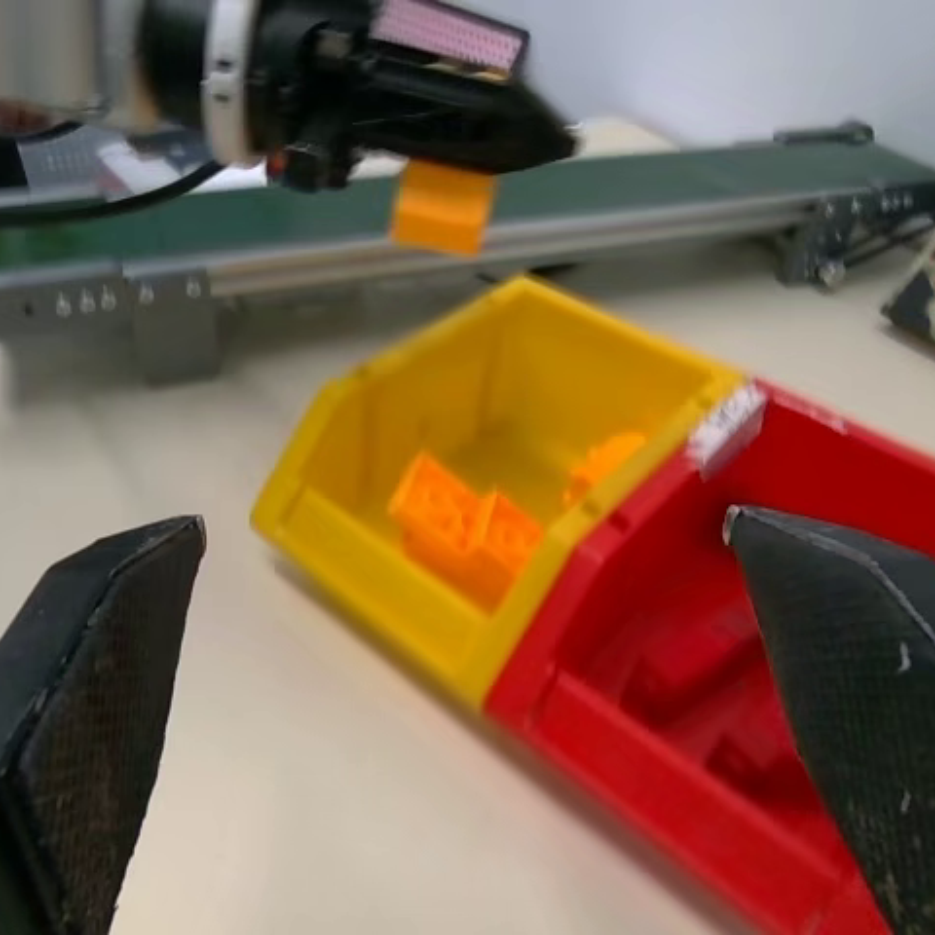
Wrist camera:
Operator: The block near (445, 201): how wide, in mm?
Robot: approx. 29 mm
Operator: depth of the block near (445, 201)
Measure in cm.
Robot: approx. 24 cm
